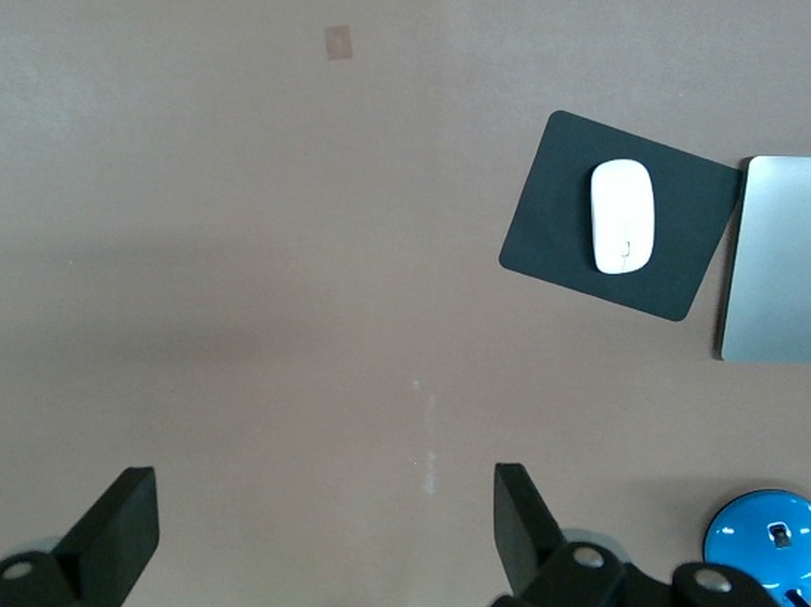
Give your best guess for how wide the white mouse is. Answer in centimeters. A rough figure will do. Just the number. 6
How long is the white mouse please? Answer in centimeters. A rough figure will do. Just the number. 11
